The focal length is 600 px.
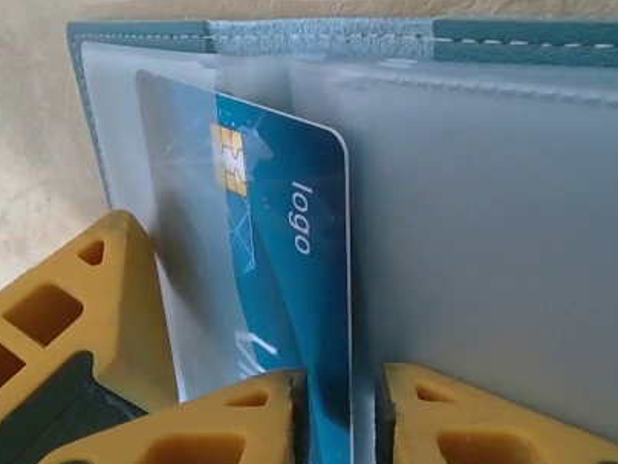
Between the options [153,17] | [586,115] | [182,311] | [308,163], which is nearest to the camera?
[586,115]

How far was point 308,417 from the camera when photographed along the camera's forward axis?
93 mm

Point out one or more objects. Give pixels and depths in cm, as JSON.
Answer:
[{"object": "blue credit card", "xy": [292, 256], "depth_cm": 9.8}]

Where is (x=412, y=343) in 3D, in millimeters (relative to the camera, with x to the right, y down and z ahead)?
(15, 16, 88)

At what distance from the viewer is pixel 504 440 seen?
73 millimetres

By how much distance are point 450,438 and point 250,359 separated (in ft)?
0.182

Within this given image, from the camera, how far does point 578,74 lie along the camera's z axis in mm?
59

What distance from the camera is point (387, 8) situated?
0.249 feet

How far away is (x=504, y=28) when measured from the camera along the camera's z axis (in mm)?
64

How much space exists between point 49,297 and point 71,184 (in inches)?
3.14

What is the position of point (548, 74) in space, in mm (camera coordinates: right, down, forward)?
(25, -17, 61)

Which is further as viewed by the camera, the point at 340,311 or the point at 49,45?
the point at 49,45

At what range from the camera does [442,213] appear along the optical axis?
0.076 meters

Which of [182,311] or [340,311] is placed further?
[182,311]

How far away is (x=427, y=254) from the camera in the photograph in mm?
80

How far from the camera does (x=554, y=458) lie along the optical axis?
0.216ft

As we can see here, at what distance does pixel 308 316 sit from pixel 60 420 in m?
0.040
